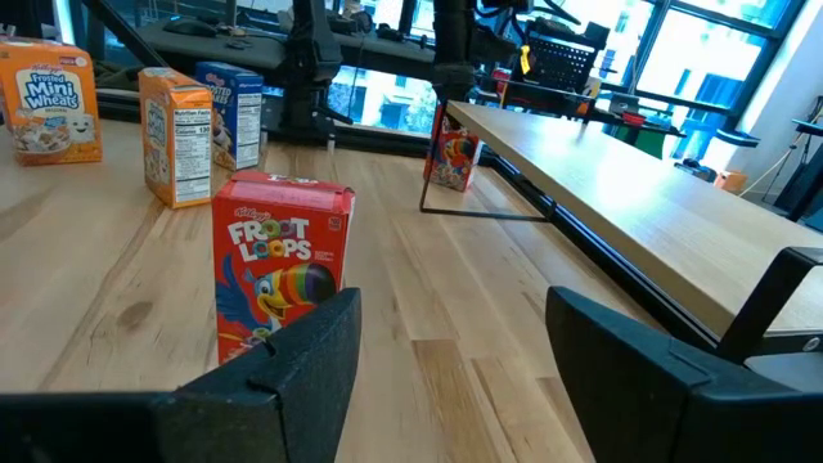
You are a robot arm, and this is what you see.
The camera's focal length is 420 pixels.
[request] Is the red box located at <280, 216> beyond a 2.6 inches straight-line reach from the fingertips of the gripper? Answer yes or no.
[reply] yes
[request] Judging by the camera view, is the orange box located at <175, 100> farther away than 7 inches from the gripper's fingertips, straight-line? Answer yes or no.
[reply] yes
